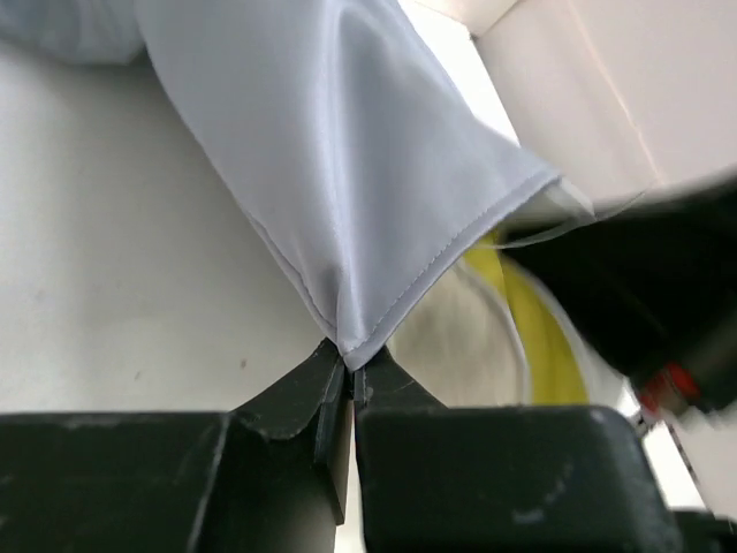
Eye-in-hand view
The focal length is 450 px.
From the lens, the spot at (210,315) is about 32.9 cm away.
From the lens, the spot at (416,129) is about 16.5 cm away.
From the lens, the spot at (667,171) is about 63.6 cm away.
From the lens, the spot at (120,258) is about 30.5 cm away.
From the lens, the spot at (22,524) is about 2.9 cm away.
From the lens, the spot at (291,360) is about 35.4 cm away.
